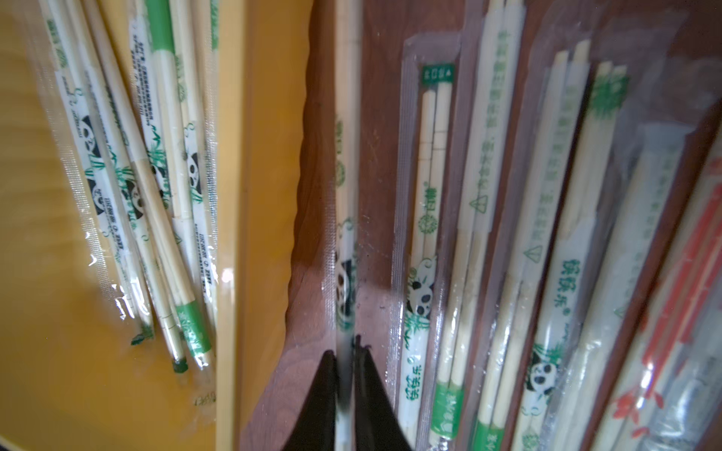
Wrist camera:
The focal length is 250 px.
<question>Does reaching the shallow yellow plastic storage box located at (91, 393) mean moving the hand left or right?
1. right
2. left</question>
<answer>2. left</answer>
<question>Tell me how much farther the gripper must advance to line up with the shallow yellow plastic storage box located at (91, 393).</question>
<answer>1.7cm</answer>
